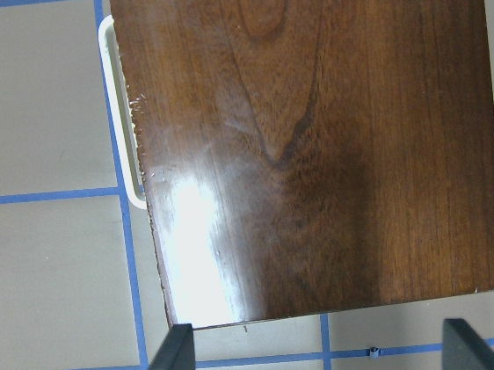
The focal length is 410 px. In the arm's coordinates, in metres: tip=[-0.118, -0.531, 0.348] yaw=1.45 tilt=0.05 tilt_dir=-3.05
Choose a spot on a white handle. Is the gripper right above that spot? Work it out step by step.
White handle: at (119, 121)
Going straight down, the gripper lands at: (303, 248)
Offset right in the picture ≈ -0.158 m
Offset up in the picture ≈ 0.103 m
Picture right, in the arm's axes = (cos(yaw), sin(yaw)) = (cos(1.45), sin(1.45)) = (0.121, 0.993)
Picture up, in the arm's axes = (-sin(yaw), cos(yaw)) = (-0.993, 0.121)
Move = offset right × picture right + offset up × picture up = -0.158 × (0.121, 0.993) + 0.103 × (-0.993, 0.121) = (-0.121, -0.144) m
New position = tip + move = (-0.118, -0.531) + (-0.121, -0.144) = (-0.239, -0.675) m
Length of the move = √((-0.121)² + (-0.144)²) = 0.188 m
Lined up (within 0.02 m)? 0.188 ≥ 0.02, so no
